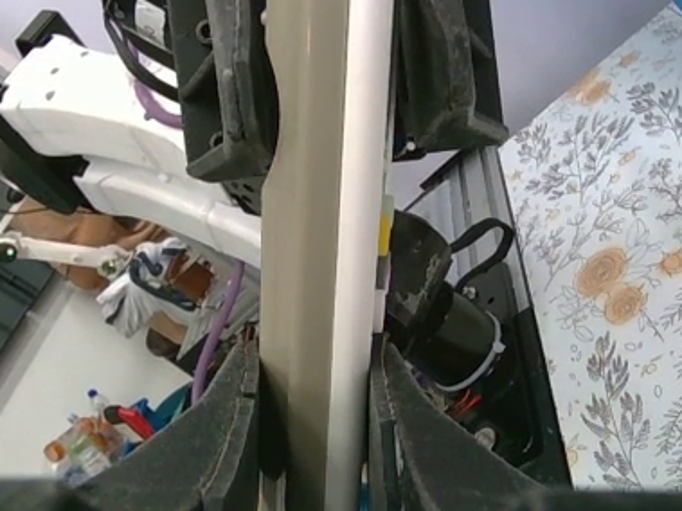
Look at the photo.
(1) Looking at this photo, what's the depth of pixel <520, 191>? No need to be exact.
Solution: I'd estimate 62 cm.
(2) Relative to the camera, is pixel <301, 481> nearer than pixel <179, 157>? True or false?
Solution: True.
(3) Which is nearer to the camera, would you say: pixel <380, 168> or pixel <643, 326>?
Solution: Pixel <380, 168> is nearer.
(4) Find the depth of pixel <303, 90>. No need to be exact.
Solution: Depth: 11 cm.
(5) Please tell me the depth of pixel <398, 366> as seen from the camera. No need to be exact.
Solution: Around 13 cm.
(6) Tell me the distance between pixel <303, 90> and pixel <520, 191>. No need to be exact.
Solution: 54 cm
